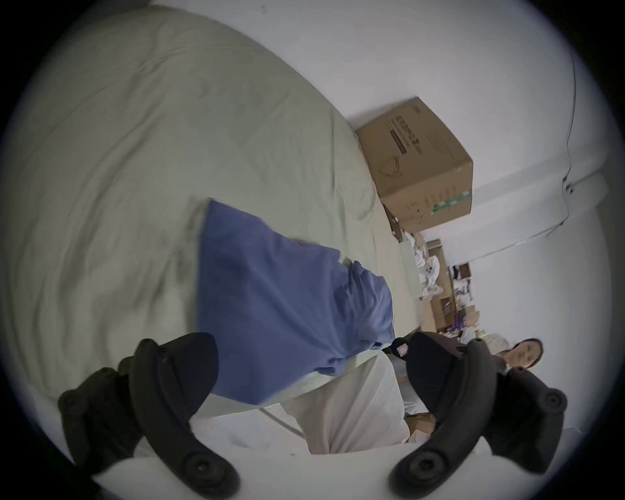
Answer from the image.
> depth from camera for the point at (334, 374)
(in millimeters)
around 230 millimeters
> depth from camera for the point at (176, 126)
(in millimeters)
around 158 millimeters
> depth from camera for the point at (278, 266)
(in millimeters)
around 208 millimeters
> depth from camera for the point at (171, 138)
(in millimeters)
around 152 millimeters
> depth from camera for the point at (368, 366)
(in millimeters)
around 358 millimeters
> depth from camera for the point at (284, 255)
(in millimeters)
around 220 millimeters
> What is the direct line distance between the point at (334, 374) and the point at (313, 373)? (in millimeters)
around 36 millimeters
